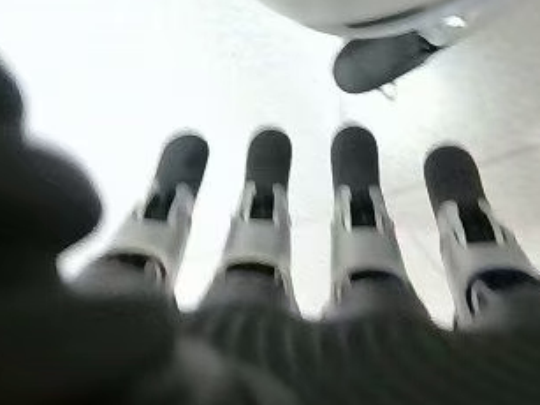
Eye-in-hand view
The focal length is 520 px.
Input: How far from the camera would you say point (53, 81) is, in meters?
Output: 0.637
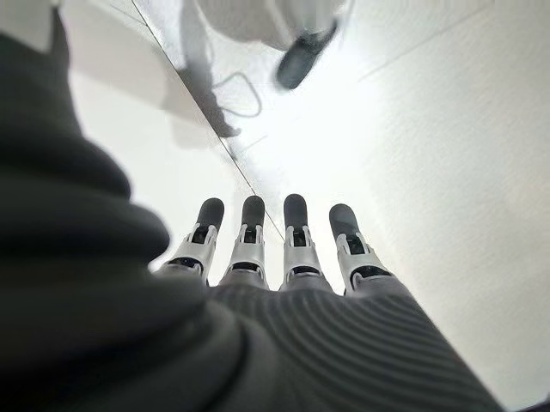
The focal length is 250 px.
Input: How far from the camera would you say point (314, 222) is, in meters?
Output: 0.689
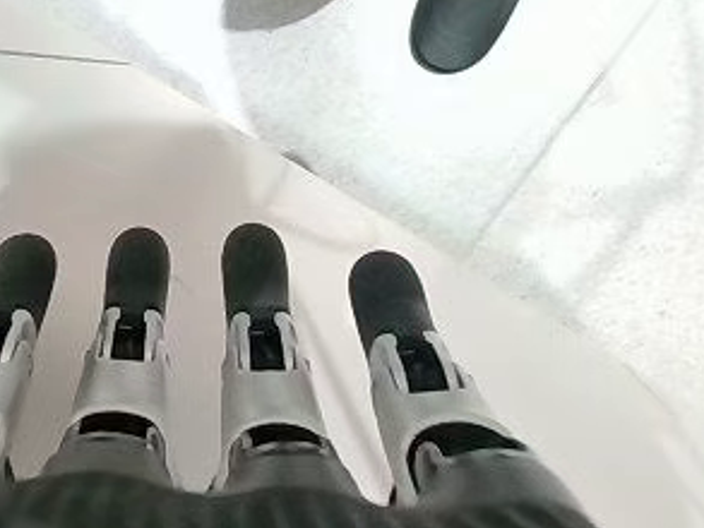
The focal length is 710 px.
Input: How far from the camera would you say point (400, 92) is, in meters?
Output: 0.582
